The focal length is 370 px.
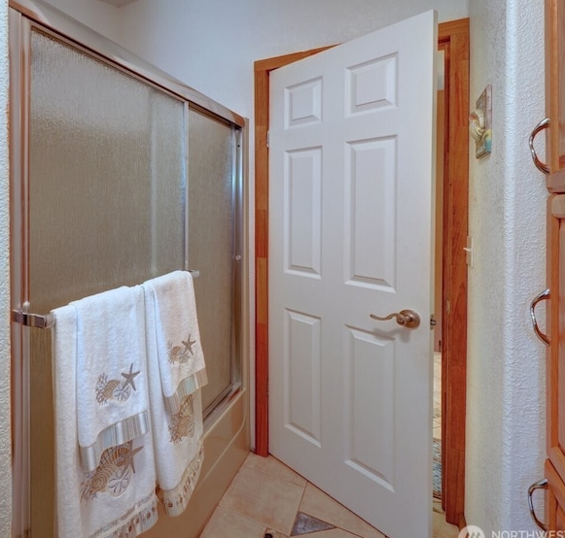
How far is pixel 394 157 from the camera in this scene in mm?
1272

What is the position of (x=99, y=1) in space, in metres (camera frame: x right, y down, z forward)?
(-0.98, -1.44, 1.92)

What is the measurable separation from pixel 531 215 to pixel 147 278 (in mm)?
1041

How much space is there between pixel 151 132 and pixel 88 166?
0.28 metres

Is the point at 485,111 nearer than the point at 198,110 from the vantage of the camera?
Yes

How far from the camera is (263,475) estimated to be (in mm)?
1683

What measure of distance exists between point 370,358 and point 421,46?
1.10 m

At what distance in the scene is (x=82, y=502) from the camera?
31.9 inches

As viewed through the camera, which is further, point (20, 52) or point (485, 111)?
point (485, 111)

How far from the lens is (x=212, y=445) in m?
1.50

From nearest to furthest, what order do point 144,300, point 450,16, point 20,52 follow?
point 20,52, point 144,300, point 450,16

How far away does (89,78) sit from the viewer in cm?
91

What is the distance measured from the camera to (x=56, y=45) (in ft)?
2.64

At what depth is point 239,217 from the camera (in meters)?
1.72

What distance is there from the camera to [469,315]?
1318 mm

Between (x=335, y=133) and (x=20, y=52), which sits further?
(x=335, y=133)

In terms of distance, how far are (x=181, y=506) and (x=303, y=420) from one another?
74cm

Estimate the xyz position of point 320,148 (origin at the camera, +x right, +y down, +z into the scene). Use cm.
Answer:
(15, -49, 148)

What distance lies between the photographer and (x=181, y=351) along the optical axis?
1.09 meters

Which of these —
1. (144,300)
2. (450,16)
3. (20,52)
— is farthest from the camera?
(450,16)

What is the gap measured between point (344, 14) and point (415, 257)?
108 centimetres

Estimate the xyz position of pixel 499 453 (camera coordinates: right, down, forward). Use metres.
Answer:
(0.52, 0.44, 0.90)

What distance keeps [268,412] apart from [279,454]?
0.66ft
